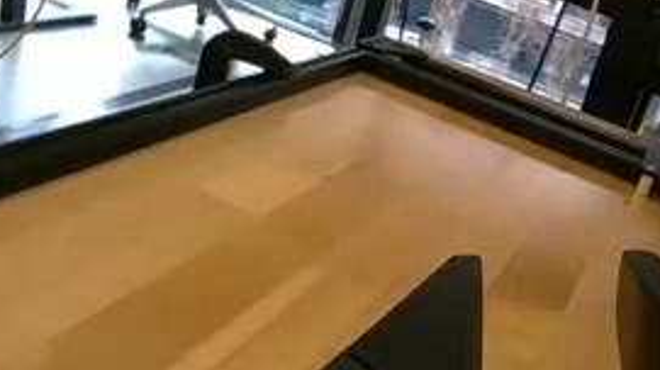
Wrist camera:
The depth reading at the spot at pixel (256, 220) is 50.2 cm.
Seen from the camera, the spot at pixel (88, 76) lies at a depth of 285.8 cm.
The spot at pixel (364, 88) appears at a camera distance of 78.1 cm.
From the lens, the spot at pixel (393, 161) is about 63.9 cm away.
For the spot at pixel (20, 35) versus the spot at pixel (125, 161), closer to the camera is the spot at pixel (125, 161).
